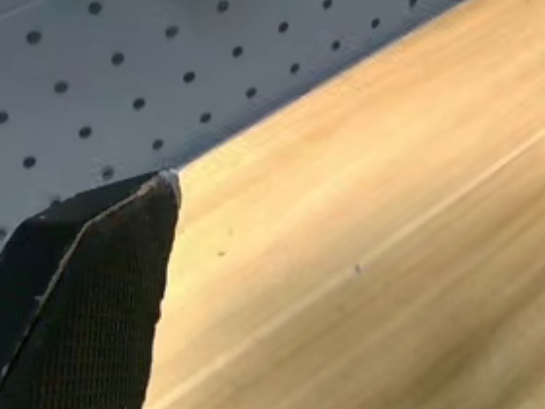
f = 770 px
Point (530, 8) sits 379 millimetres from the camera.
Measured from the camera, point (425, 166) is 323 millimetres away.
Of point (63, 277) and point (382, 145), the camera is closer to point (63, 277).
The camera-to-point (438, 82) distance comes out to 356 millimetres.
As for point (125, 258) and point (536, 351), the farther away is point (536, 351).
